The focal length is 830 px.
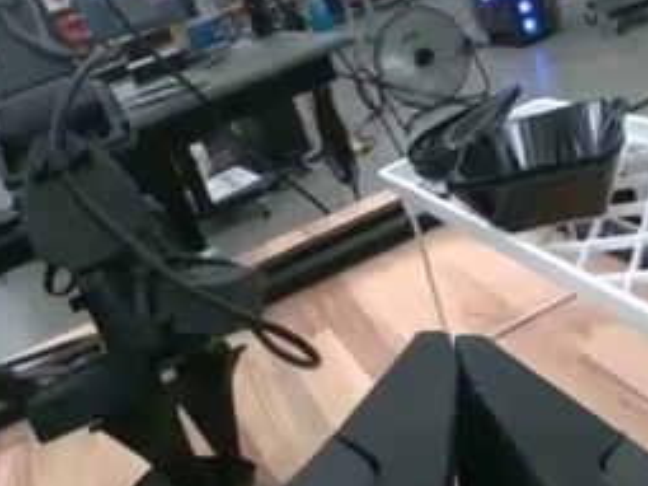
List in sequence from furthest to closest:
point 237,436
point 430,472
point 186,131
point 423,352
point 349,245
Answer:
point 186,131, point 349,245, point 237,436, point 423,352, point 430,472

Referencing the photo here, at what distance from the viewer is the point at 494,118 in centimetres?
52.3

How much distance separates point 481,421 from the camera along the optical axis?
0.085 metres

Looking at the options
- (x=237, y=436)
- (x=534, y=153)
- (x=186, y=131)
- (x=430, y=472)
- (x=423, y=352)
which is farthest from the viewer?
(x=186, y=131)

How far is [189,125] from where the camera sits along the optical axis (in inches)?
49.94

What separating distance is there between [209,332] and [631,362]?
0.269m

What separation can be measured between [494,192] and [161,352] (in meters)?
0.215

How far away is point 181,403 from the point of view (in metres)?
0.532

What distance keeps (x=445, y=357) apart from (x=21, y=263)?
1.186 metres

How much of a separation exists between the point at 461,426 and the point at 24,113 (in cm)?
43.0

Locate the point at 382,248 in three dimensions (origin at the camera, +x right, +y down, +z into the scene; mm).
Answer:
(60, 5, 829)

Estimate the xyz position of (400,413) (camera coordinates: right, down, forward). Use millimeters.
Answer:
(8, 17, 81)

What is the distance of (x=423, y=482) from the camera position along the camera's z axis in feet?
0.219

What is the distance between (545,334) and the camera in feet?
1.925

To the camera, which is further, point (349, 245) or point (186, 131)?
point (186, 131)

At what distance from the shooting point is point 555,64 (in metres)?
4.237

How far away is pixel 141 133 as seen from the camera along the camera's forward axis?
4.060 ft

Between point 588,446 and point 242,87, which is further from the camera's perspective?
point 242,87

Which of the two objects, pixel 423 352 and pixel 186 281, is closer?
pixel 423 352

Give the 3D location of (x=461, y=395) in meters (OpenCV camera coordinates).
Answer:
(0.015, 0.016, 0.088)

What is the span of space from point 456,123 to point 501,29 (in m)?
4.505

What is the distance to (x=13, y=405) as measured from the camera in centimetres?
77.7

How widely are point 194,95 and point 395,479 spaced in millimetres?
1284
